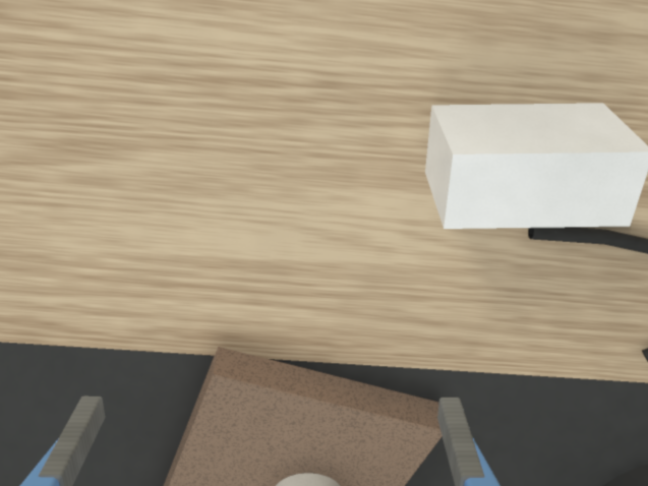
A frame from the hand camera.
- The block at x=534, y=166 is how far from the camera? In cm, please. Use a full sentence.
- The depth of the block at x=534, y=166 is 20.8 cm.
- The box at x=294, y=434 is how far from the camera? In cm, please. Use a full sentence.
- The depth of the box at x=294, y=434 is 32.3 cm.
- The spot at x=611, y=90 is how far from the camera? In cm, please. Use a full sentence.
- The depth of the spot at x=611, y=90 is 23.8 cm.
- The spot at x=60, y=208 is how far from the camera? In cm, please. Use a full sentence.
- The depth of the spot at x=60, y=208 is 26.5 cm.
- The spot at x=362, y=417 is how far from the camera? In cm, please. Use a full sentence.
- The depth of the spot at x=362, y=417 is 31.6 cm.
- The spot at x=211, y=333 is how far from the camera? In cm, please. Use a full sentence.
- The depth of the spot at x=211, y=333 is 30.9 cm.
